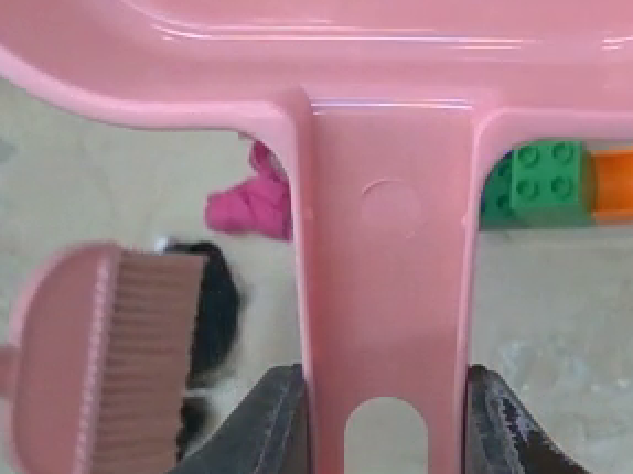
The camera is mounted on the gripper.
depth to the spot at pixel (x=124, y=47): 145 millimeters.
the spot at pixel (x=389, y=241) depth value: 136 millimeters.
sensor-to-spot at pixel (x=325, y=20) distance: 151 millimeters.
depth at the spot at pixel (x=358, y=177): 134 millimeters.
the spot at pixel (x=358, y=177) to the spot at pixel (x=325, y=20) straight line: 31 millimeters.
